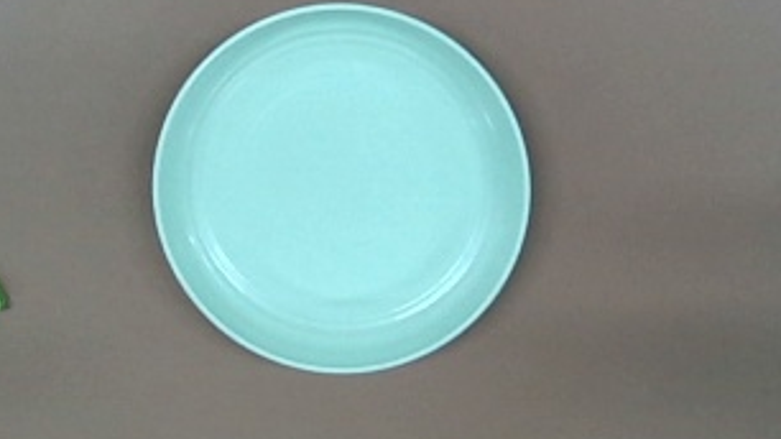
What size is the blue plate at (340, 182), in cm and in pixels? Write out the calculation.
Physical size ≈ 19.8 cm
Opposite edges: (154, 188), (529, 188)
Size in pixels = 529 - 154 = 375 px
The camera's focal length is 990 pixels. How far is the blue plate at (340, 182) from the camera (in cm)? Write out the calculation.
Depth = focal length · physical size / size in pixels = 990 · 19.8 / 375 = 52.3 cm
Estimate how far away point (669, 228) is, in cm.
54.4
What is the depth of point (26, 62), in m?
0.54
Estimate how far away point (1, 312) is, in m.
0.56
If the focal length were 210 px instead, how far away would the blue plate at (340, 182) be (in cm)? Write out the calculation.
Depth = focal length · physical size / size in pixels = 210 · 19.8 / 375 = 11.1 cm
